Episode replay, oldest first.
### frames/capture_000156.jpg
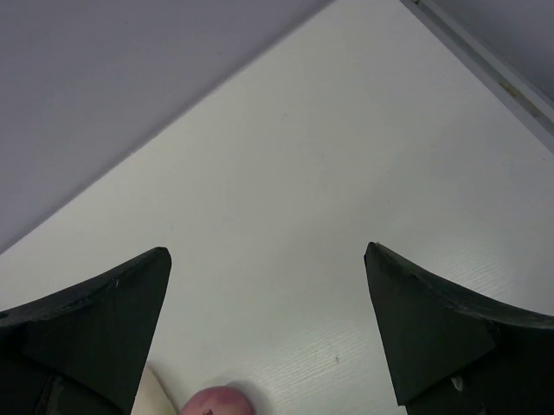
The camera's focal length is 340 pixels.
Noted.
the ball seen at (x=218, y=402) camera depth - 35 cm
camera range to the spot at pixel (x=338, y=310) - 37 cm
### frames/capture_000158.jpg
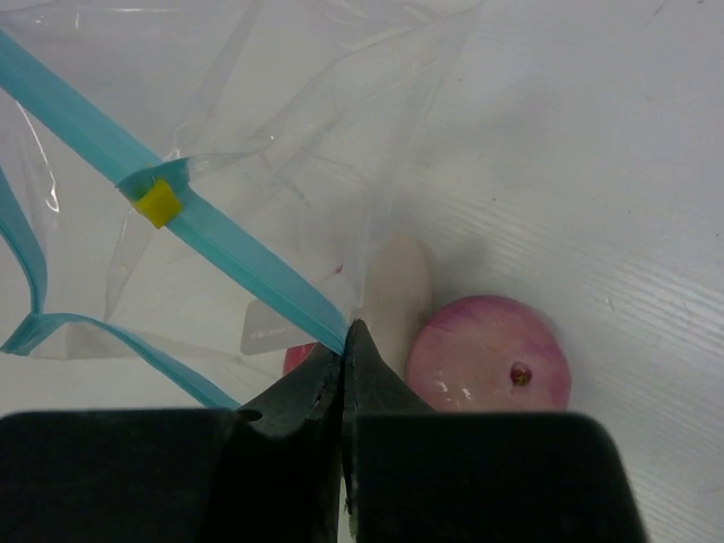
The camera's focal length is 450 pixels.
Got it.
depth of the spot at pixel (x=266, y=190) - 30 cm
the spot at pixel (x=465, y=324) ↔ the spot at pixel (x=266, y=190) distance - 17 cm
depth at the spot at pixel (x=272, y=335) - 30 cm
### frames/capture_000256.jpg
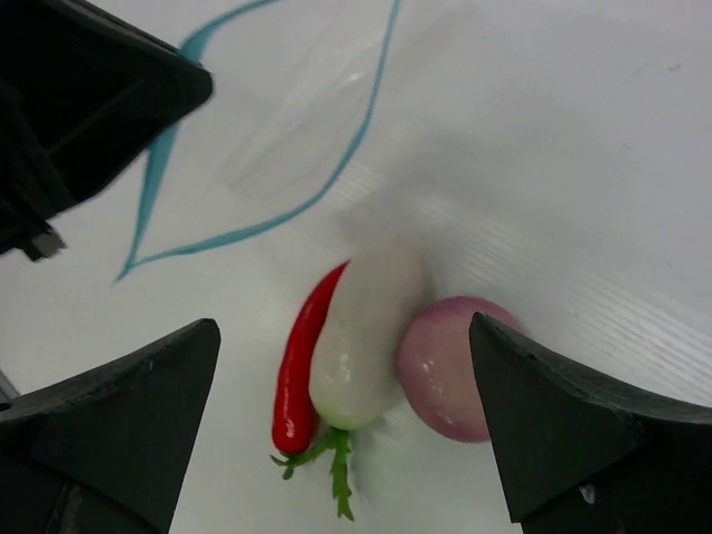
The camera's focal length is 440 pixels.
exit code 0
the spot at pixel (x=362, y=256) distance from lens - 28 cm
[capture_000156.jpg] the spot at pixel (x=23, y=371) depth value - 6 cm
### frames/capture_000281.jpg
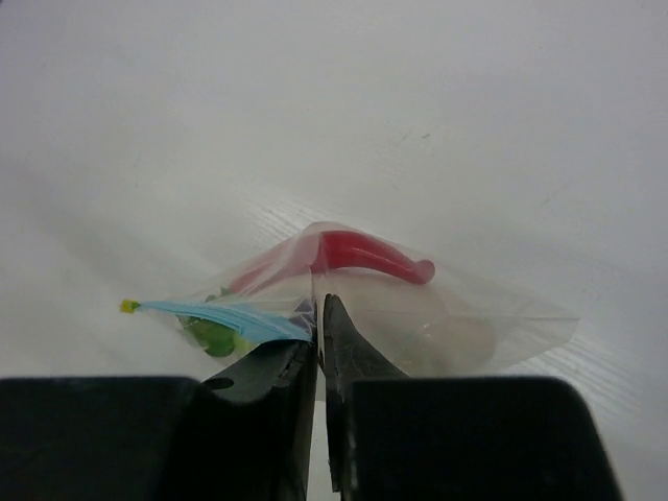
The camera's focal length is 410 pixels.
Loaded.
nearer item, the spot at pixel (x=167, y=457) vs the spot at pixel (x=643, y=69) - the spot at pixel (x=167, y=457)
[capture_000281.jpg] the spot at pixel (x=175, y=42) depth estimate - 46 cm
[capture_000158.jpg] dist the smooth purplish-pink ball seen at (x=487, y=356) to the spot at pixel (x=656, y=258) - 10 cm
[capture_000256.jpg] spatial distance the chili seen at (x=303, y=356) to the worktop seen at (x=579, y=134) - 23 cm
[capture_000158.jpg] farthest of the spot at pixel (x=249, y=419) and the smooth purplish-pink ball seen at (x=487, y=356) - the smooth purplish-pink ball seen at (x=487, y=356)
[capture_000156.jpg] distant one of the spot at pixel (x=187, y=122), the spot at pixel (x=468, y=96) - the spot at pixel (x=187, y=122)
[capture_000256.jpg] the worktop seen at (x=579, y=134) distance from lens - 26 cm
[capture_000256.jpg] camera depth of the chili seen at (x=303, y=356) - 31 cm
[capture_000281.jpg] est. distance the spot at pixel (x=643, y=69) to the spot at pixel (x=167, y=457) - 39 cm
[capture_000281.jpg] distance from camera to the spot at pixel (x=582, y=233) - 30 cm
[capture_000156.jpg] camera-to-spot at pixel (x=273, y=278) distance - 42 cm
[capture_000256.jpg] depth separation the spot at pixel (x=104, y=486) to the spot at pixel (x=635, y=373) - 16 cm
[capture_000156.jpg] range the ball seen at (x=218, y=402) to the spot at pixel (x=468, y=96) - 43 cm
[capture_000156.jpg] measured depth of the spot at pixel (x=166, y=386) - 44 cm
